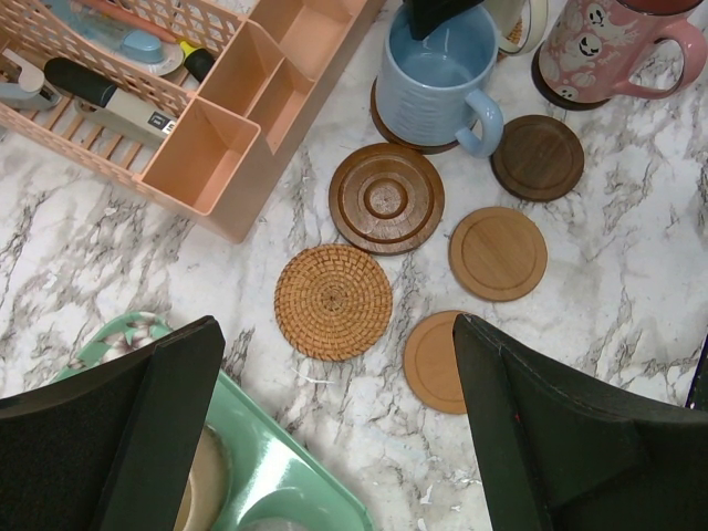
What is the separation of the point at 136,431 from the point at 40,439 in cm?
2.9

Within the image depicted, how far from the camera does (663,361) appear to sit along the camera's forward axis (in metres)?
0.38

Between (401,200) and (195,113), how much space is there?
0.19 metres

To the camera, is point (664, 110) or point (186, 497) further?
point (664, 110)

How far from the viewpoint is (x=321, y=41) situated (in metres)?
0.42

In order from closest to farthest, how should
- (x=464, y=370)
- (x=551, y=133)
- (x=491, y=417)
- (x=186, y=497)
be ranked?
(x=491, y=417), (x=464, y=370), (x=186, y=497), (x=551, y=133)

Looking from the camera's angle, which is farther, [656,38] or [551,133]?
[551,133]

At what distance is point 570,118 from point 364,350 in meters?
0.31

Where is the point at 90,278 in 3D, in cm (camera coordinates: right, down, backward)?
(-25.4, 0.7, -40.8)

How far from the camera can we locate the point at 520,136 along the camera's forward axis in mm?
421

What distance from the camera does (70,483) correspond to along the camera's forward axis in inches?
2.74

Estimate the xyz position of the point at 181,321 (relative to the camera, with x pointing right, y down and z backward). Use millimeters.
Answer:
(-162, 46, -398)

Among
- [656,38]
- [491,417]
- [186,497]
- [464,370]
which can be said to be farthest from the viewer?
[656,38]

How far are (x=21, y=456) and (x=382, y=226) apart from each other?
357 mm

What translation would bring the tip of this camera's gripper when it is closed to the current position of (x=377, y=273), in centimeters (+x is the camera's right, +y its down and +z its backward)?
(2.5, -1.6, -24.9)

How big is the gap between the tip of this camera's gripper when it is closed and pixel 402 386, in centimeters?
25.3

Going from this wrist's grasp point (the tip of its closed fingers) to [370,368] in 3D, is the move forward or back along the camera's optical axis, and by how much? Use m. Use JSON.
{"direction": "forward", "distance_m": 0.237}

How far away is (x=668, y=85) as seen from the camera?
17.16 inches

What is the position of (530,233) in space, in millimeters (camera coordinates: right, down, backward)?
(160, -35, -402)

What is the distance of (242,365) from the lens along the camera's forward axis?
0.39 meters

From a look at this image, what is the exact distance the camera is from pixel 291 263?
0.40m

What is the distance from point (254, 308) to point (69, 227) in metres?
0.20

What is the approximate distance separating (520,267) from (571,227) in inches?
2.63

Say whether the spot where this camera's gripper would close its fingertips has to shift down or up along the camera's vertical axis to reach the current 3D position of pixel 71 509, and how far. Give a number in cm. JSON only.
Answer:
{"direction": "down", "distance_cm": 2.1}

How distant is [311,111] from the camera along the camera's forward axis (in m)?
0.42

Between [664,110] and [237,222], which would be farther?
[664,110]

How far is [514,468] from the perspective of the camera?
0.10m
